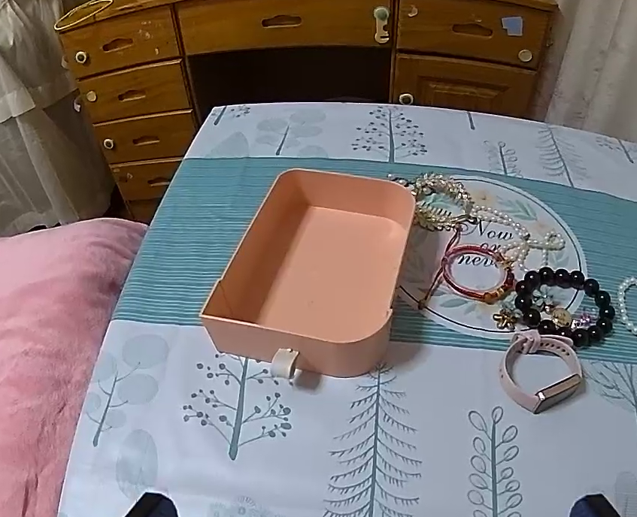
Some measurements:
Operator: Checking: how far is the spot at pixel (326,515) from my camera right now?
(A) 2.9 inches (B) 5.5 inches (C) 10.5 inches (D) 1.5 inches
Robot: C
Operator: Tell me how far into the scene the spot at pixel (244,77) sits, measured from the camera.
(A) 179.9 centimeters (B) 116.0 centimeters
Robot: B
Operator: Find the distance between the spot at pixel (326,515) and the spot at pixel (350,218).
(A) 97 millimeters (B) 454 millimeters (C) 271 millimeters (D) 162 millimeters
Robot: C
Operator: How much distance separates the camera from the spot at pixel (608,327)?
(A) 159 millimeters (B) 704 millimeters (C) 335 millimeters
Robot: C
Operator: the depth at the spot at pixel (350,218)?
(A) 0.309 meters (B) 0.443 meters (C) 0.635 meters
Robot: B
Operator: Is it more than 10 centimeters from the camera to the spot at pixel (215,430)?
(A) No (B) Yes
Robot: B
